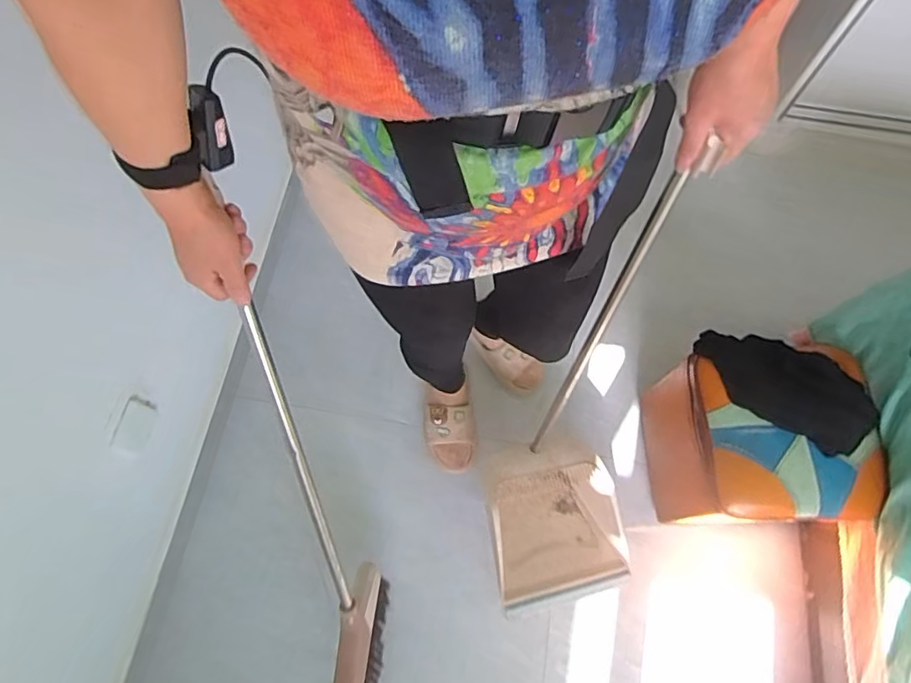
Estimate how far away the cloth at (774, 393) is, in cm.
94.1
